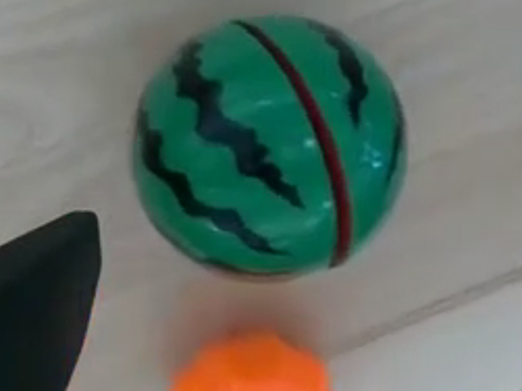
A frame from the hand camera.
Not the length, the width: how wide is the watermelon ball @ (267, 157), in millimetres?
Approximately 57 millimetres.
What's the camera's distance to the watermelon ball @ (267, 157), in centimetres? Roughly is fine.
Approximately 13 centimetres.
